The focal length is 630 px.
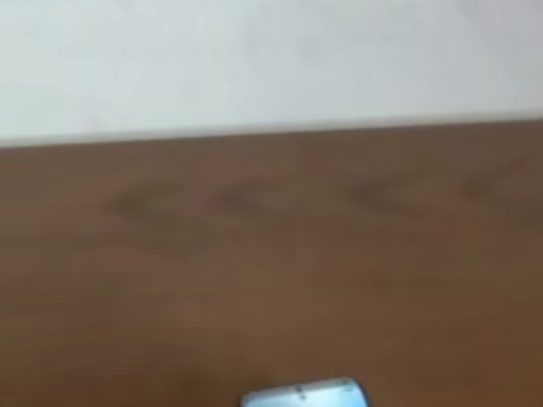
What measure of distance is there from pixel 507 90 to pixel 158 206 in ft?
1.146

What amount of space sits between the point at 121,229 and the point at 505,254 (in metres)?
0.295

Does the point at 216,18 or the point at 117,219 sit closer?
the point at 117,219

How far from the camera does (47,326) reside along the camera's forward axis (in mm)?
410

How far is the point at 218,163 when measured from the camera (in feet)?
1.852

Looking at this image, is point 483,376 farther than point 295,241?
No

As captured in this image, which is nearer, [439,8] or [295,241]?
[295,241]

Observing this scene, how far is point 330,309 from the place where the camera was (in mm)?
434

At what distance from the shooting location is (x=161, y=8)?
52.1 cm

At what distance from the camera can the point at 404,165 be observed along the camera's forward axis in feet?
1.876

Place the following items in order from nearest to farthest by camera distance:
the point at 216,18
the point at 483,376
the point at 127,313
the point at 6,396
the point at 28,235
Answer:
the point at 6,396
the point at 483,376
the point at 127,313
the point at 28,235
the point at 216,18

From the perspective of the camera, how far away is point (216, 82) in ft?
1.863

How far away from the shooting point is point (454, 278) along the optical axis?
1.520 ft

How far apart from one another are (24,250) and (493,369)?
1.122 ft

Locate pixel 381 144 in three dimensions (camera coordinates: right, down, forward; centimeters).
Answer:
(10.0, -5.4, 59.6)

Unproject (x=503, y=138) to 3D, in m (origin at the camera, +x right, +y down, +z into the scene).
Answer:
(0.217, -0.060, 0.612)

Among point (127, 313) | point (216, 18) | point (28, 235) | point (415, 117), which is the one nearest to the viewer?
point (127, 313)

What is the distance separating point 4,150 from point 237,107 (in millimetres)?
218

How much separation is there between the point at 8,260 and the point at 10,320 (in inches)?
2.43

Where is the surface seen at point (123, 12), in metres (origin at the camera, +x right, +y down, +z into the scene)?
(-0.122, -0.155, 0.518)

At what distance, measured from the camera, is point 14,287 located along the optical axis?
438 millimetres

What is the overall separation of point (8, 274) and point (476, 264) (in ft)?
1.132

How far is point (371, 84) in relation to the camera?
1.944 ft
